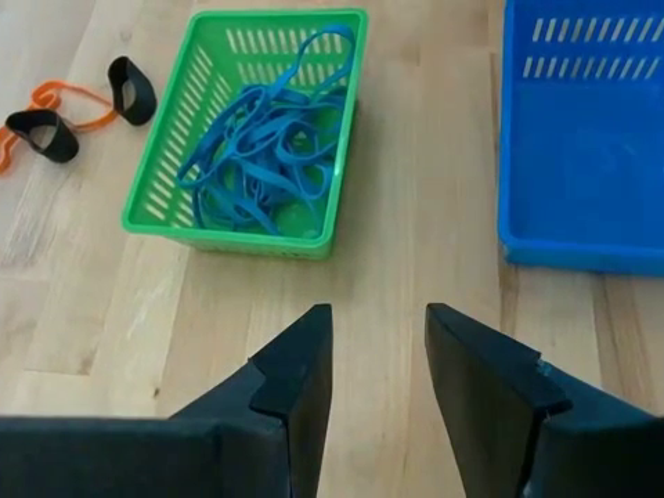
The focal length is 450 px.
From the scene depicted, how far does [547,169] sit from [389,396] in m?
0.161

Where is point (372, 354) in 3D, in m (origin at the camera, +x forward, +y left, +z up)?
(0.242, -0.022, -0.057)

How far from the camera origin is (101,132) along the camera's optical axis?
0.335 m

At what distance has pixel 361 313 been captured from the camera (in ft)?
0.825

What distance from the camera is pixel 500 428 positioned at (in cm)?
6.8

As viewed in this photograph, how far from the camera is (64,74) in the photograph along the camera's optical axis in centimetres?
36.6

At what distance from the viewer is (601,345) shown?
0.225 meters

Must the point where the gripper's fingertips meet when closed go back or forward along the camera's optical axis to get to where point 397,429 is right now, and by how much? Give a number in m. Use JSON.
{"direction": "forward", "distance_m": 0.117}

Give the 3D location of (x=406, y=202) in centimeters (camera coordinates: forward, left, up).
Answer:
(27.3, -4.5, 2.8)

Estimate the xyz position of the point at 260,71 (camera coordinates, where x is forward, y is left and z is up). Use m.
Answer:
(0.307, 0.049, 0.121)

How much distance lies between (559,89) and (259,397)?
0.968ft

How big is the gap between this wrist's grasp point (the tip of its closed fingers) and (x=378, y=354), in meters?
0.138

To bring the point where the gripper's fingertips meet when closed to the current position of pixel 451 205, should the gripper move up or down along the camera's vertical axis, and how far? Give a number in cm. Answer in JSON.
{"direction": "up", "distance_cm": 4.6}

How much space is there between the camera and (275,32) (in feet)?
0.921

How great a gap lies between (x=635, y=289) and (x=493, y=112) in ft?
0.440

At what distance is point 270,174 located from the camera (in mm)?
255

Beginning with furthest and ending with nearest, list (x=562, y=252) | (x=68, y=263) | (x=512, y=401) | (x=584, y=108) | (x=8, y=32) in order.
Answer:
(x=8, y=32) > (x=68, y=263) > (x=584, y=108) > (x=562, y=252) > (x=512, y=401)

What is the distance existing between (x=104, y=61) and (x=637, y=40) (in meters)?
0.376

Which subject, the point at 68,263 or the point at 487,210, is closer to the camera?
the point at 487,210

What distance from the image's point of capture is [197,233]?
223 mm

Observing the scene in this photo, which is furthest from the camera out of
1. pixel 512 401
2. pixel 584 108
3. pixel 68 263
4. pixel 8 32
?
pixel 8 32

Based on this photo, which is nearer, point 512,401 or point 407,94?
point 512,401

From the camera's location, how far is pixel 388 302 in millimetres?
251

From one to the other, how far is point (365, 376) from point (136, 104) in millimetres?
248

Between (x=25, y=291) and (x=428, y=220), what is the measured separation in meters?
0.264

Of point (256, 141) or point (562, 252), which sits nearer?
point (562, 252)

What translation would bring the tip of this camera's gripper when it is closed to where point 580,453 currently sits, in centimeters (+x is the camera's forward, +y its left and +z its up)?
(-6.0, -1.6, -0.3)
